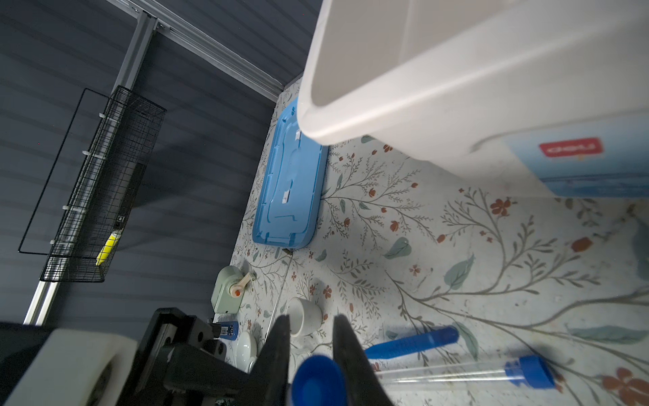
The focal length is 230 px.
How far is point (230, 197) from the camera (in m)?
0.72
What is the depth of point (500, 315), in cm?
16.2
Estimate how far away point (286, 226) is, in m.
0.45
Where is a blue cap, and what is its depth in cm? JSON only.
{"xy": [537, 374], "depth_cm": 13.2}
